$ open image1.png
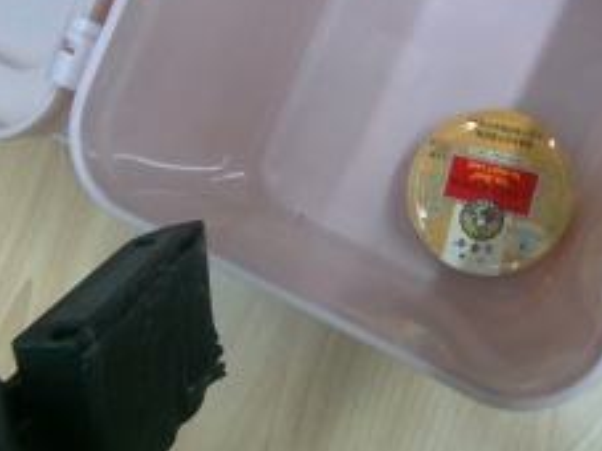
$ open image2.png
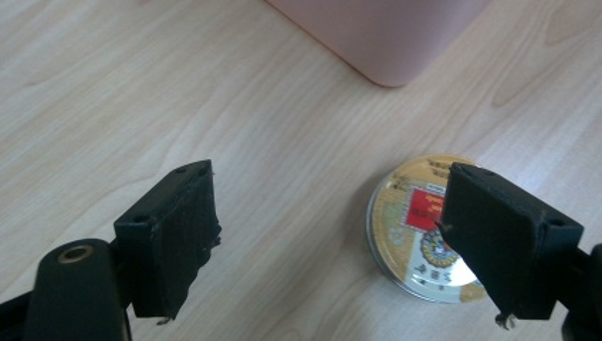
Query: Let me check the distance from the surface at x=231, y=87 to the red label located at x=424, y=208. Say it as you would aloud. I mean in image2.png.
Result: Thirteen centimetres
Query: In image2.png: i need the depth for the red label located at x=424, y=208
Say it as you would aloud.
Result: Fifteen centimetres
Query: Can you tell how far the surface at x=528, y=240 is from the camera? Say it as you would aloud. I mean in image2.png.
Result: Seven centimetres
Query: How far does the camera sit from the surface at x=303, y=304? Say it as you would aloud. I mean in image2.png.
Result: Sixteen centimetres
